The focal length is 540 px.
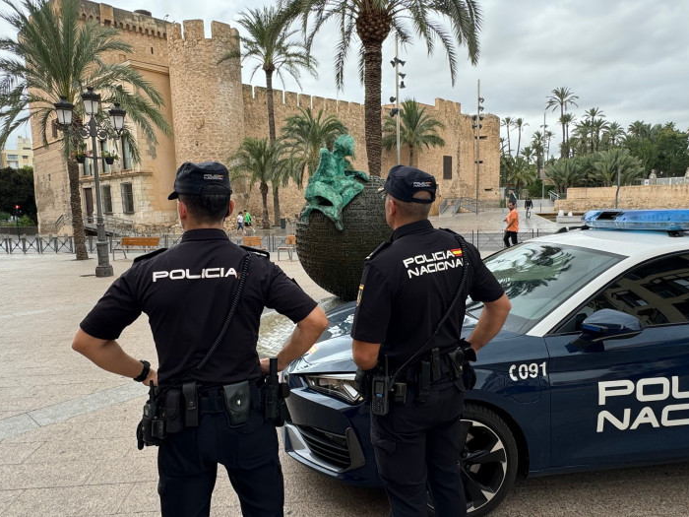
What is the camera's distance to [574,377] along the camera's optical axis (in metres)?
2.63

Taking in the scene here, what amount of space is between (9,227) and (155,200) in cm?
2387

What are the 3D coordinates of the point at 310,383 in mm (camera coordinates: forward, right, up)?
(2805, -178, -647)

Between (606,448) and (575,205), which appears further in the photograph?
(575,205)

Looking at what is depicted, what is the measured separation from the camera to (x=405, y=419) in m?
2.15

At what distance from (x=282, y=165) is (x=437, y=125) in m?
20.2

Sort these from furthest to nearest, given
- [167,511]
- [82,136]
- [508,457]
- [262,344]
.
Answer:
[82,136] > [262,344] > [508,457] > [167,511]

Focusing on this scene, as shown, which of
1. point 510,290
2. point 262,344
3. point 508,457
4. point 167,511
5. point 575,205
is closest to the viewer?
point 167,511

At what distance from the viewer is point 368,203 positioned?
225 inches

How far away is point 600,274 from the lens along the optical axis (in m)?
2.85

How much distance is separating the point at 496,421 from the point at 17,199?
61.3 m

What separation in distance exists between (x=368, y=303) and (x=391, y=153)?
42.5m

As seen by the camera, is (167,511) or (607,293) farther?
(607,293)

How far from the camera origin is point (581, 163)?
2075 inches

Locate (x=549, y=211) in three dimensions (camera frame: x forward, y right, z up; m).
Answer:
(48.32, 18.08, 4.17)

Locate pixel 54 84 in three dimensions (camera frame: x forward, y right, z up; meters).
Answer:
(17.96, -9.72, 5.83)

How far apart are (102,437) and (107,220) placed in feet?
118

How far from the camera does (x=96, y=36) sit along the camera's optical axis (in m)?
17.9

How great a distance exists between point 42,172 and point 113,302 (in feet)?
157

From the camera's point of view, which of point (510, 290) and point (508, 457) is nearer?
point (508, 457)

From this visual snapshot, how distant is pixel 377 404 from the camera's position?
2.17 meters

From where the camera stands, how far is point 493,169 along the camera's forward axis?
56326 mm

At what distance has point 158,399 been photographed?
193 cm
